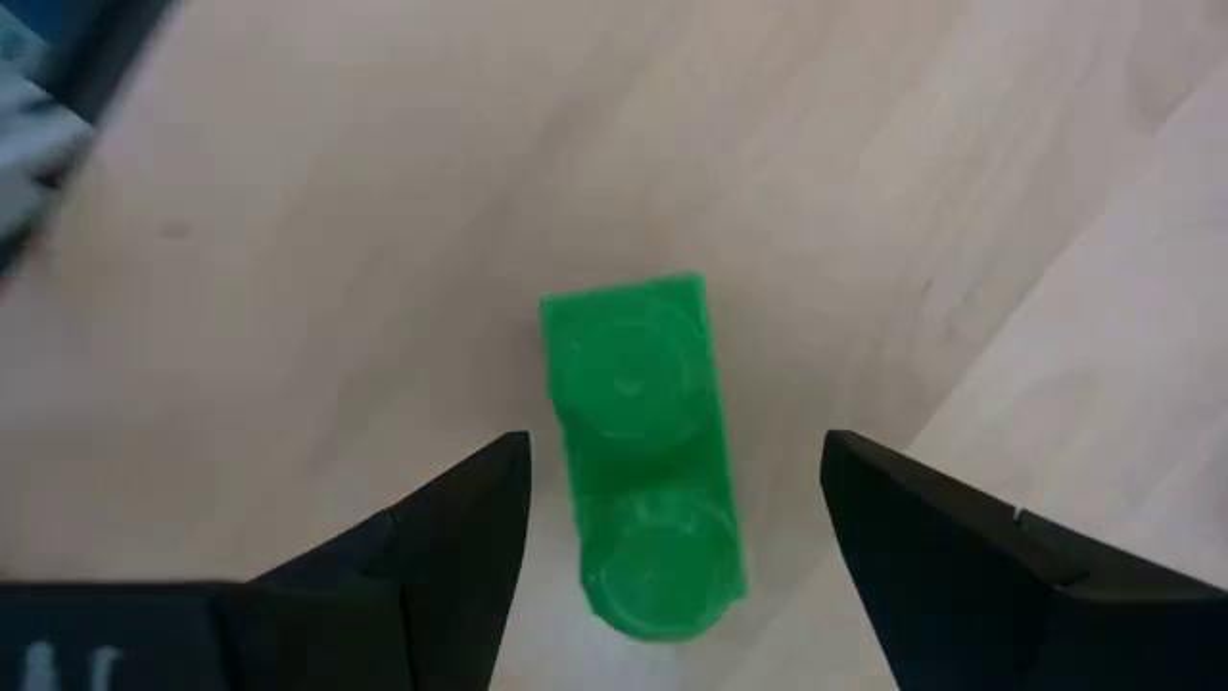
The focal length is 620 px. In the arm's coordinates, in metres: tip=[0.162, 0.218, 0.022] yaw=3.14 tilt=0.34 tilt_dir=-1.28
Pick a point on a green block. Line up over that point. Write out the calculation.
Green block: at (628, 336)
Going straight down, the gripper lands at: (677, 452)
Gap right in the picture ~ -0.009 m
Gap up in the picture ~ 0.020 m
Picture right, in the arm's axes = (cos(yaw), sin(yaw)) = (cos(3.14), sin(3.14)) = (-1.000, 0.002)
Picture up, in the arm's axes = (-sin(yaw), cos(yaw)) = (-0.002, -1.000)
Move = gap right * picture right + gap up * picture up = -0.009 * (-1.000, 0.002) + 0.020 * (-0.002, -1.000) = (0.009, -0.020) m
Goal = tip + move = (0.162, 0.218) + (0.009, -0.020) = (0.171, 0.198) m
Length of the move = sqrt(0.009**2 + (-0.020)**2) = 0.022 m
Lined up to begin with (within 0.02 m)? 0.022 >= 0.02, so no
